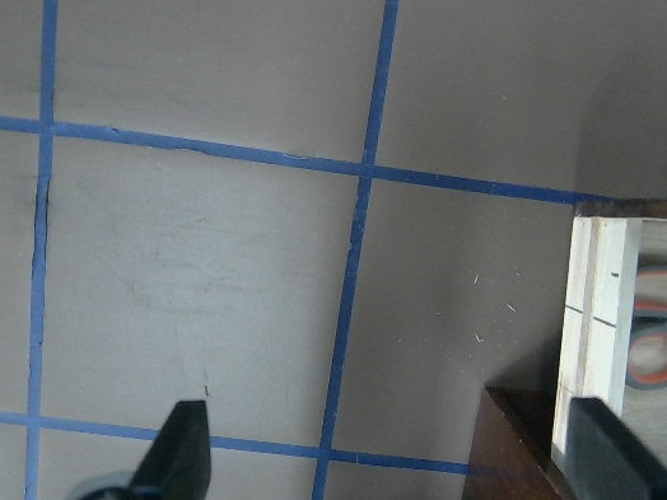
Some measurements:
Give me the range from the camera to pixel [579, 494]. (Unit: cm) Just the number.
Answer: 12.5
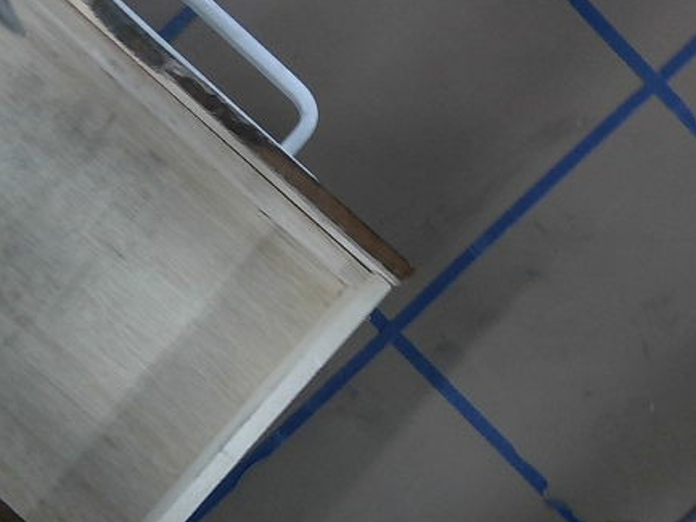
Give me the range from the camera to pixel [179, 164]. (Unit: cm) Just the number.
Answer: 37.9
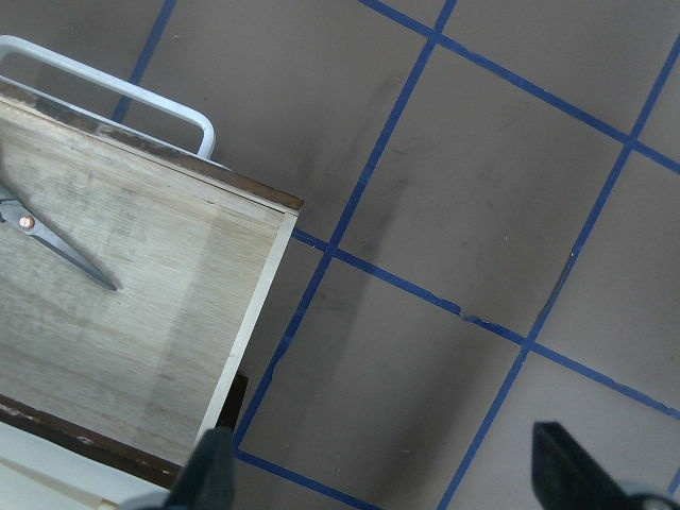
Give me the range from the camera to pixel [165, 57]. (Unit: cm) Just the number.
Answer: 48.0
